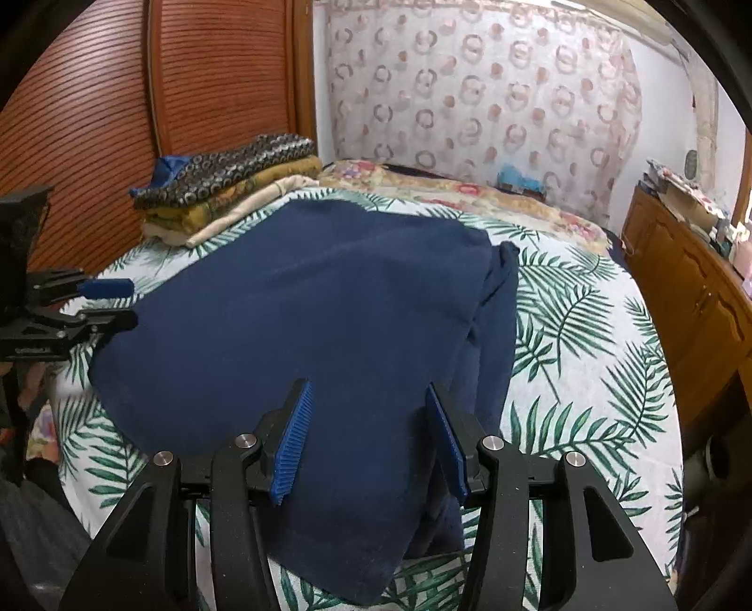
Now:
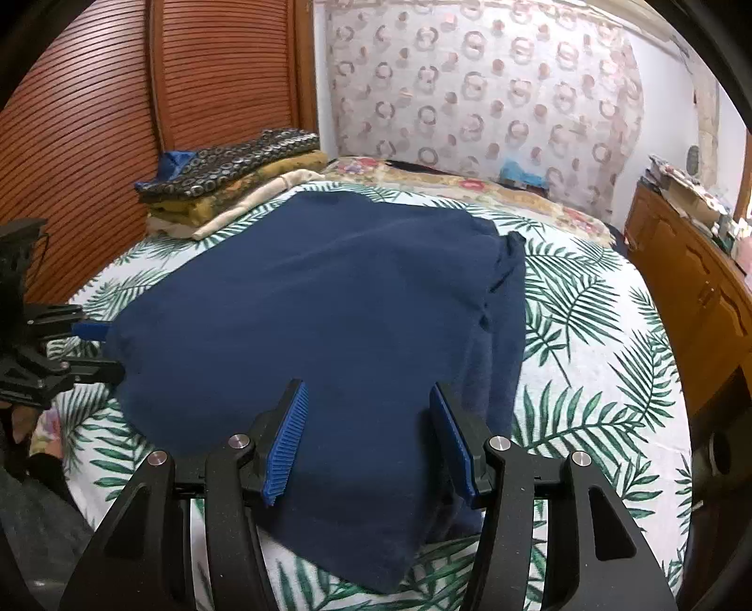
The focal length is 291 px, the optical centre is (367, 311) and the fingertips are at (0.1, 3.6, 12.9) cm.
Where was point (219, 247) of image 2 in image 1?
[212, 256]
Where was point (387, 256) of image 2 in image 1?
[380, 266]
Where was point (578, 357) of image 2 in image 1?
[569, 372]
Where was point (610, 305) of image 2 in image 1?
[604, 317]
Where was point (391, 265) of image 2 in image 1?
[384, 275]
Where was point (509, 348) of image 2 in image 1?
[498, 363]
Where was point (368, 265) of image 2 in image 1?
[361, 275]
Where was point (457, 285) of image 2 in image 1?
[447, 301]
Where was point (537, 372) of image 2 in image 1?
[525, 388]
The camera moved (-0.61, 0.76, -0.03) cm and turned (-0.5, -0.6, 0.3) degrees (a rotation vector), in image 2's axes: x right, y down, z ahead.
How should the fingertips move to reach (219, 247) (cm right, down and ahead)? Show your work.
Match in image 1: (212, 256)
Lens distortion: too large to triangulate
Depth ≈ 26.4 cm
Right of the camera ≈ -15.1 cm
Down from the camera ≈ -6.5 cm
From the fingertips = (right, down, depth) - fingertips = (-15.1, -6.5, 26.4) - (0.1, 3.6, 12.9) = (-15.2, -10.1, 13.5) cm
Is that point where the fingertips would close? no
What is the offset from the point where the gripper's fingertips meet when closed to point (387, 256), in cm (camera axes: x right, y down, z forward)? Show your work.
Match in image 1: (380, 266)
Lens distortion: small
Corrected for the turn = (380, 266) rotated by (0.5, 0.6, -0.3) degrees = (383, 263)
Shift in y = 263 - 256 = 7 px, too small to triangulate
Depth ≈ 21.2 cm
Right of the camera = (x - centre x) × depth / focal length = (387 - 367) × 21.2 / 291 = 1.5 cm
Down from the camera = (y - centre y) × depth / focal length = (256 - 311) × 21.2 / 291 = -4.0 cm
From the fingertips = (right, down, depth) - fingertips = (1.5, -4.0, 21.2) - (0.1, 3.6, 12.9) = (1.4, -7.6, 8.3) cm
Is that point where the fingertips would close? no
